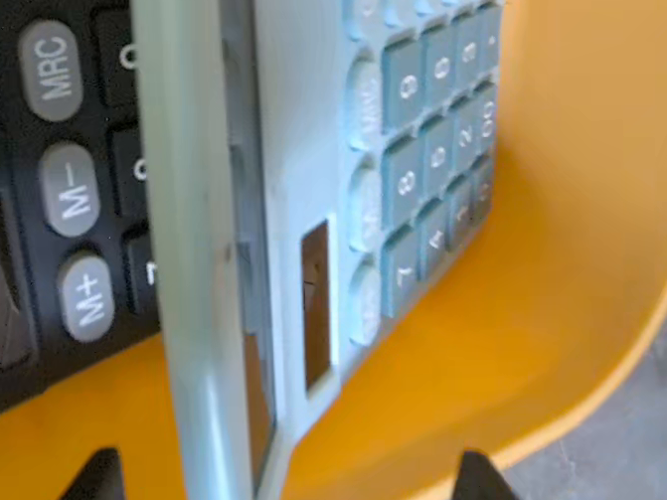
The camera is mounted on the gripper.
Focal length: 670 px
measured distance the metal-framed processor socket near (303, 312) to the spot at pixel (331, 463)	Can't see any metal-framed processor socket
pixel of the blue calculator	(351, 30)
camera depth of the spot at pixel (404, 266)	162 millimeters
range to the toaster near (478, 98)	No toaster in view
